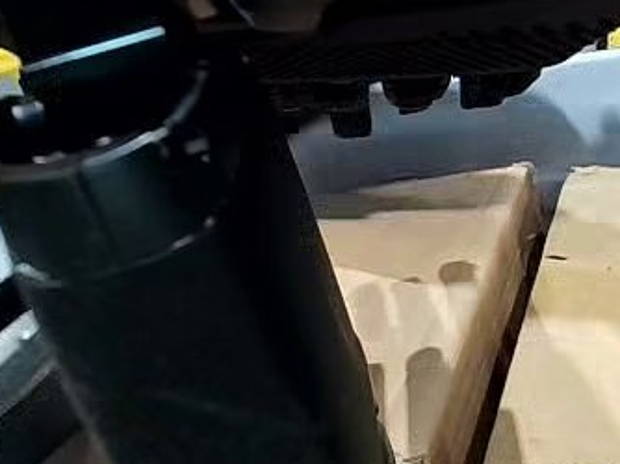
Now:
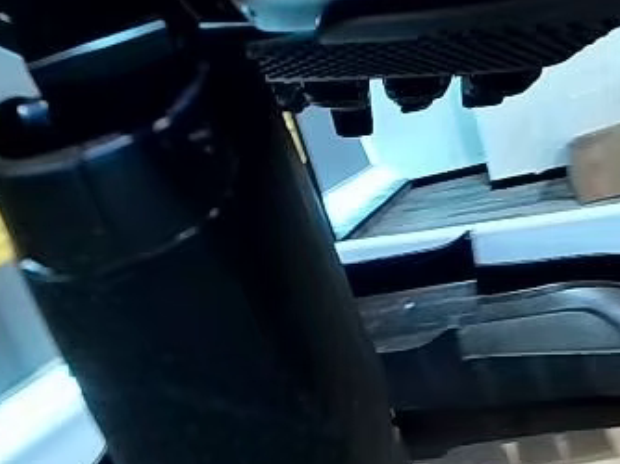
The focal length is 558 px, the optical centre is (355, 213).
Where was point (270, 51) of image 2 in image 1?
on the gripper
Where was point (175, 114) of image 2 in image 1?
on the gripper
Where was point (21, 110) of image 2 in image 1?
on the gripper
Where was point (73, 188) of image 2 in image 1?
on the gripper
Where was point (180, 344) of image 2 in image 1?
on the gripper
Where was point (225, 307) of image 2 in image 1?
on the gripper
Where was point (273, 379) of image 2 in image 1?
on the gripper
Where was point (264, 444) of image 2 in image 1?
on the gripper
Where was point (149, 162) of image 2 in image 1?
on the gripper
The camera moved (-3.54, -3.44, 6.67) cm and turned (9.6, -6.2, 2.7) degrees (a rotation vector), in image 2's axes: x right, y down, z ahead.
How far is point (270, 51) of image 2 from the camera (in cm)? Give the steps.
In image 1: it moves with the camera, so can't triangulate
Depth: about 6.8 cm
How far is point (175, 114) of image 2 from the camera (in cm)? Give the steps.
In image 1: it moves with the camera, so can't triangulate
Depth: about 6.0 cm
